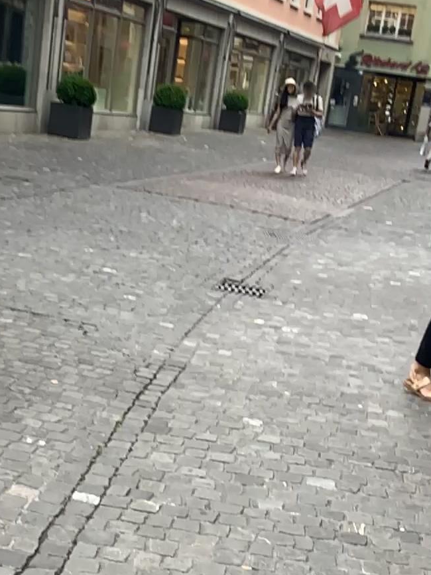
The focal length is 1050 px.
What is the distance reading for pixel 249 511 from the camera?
3530 mm

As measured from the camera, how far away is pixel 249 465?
13.0 ft

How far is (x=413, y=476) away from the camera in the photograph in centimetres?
410

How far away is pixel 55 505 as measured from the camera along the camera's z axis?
3.35 metres

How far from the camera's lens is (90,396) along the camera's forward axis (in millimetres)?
4574
